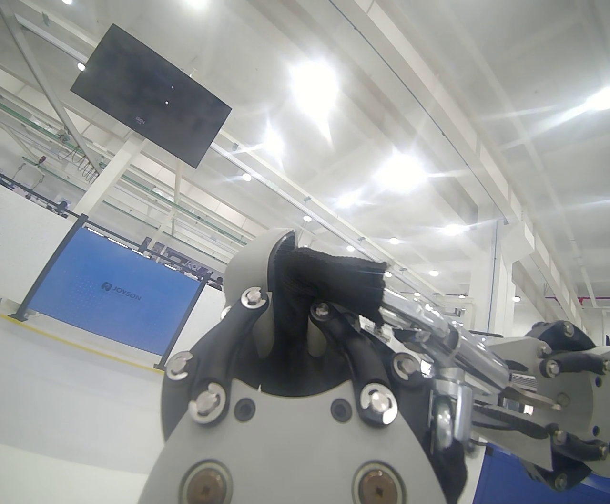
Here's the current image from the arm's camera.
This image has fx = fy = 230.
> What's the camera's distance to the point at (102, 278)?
I'd say 2363 mm.
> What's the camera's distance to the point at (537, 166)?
I'd say 5733 mm.
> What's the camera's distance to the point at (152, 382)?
I'd say 2142 mm.
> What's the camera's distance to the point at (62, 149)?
I'd say 6337 mm.
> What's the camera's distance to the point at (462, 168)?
I'd say 6097 mm.
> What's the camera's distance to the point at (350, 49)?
I'd say 4601 mm.
